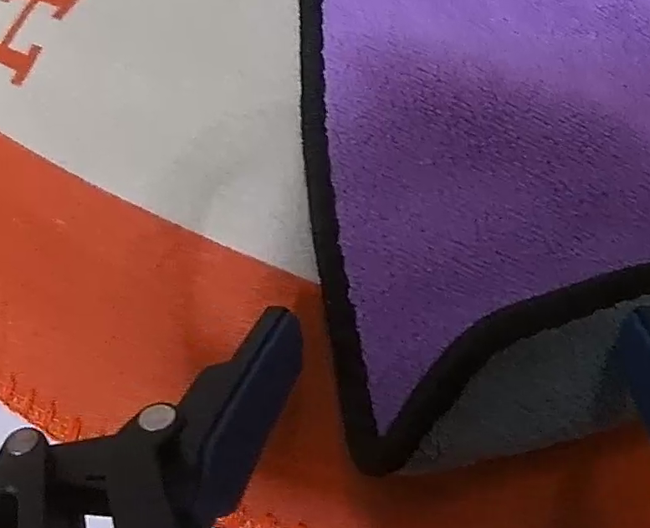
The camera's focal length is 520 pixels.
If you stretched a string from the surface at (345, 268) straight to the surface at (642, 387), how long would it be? 0.078 m.
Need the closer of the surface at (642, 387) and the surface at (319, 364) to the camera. The surface at (642, 387).
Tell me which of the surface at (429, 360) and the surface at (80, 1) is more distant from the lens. The surface at (80, 1).
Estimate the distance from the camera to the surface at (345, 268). 0.134 m.
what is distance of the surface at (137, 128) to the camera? 0.151 m.
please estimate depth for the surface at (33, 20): 0.163 m.
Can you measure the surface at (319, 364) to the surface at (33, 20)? 0.166 m.
